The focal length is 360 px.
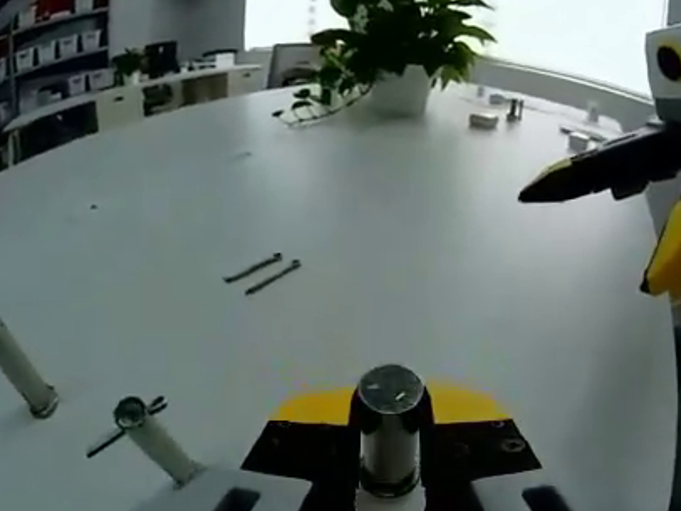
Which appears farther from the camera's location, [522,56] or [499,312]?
[522,56]

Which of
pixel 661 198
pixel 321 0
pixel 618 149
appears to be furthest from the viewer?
pixel 321 0

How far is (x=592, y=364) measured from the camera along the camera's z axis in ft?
0.587

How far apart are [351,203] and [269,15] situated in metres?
3.910

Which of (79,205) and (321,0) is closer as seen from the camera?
(79,205)

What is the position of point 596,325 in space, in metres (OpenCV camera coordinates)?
(0.184, 0.055, 0.207)

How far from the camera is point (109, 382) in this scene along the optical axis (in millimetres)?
174

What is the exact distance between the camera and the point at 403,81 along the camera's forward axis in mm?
693

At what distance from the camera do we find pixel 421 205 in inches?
14.63

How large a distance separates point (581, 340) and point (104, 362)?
317 millimetres

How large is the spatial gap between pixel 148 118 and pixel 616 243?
42.84 inches

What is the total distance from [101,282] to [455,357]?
0.920ft

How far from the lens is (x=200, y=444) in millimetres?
150

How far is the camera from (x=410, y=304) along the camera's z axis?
240 millimetres

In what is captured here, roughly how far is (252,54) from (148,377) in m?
4.225

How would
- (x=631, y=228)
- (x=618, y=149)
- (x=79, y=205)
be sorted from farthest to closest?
1. (x=79, y=205)
2. (x=631, y=228)
3. (x=618, y=149)

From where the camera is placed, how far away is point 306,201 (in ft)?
1.232

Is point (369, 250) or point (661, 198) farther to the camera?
point (661, 198)

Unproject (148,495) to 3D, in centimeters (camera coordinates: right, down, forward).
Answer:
(-9.5, 11.4, 12.2)

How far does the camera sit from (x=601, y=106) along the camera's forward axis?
5.209 ft

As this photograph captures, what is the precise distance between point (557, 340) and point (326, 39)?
29.93 inches

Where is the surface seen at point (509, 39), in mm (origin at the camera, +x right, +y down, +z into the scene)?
(1077, -1427, 1828)

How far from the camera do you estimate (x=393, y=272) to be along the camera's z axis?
0.271m
